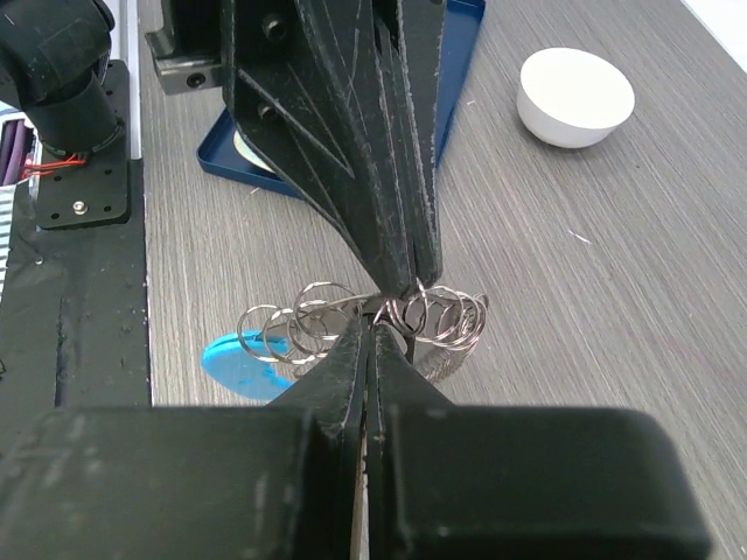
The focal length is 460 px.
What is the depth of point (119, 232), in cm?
37.4
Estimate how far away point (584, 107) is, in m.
0.459
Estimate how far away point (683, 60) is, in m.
0.553
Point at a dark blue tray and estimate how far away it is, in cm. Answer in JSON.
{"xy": [218, 158], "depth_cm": 41.8}
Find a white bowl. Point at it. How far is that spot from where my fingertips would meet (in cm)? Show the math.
Where the fingertips would meet: at (366, 334), depth ≈ 14.9 cm
White bowl: at (577, 98), depth ≈ 46.5 cm
Forward = object depth − fingertip depth = 46.5 − 14.9 = 31.6 cm
Right of the fingertips ≈ 21.0 cm
Down from the fingertips ≈ -20.3 cm
Straight-line distance = √(forward² + right² + down²) = √(31.6² + 21.0² + (-20.3)²) = 43.0 cm
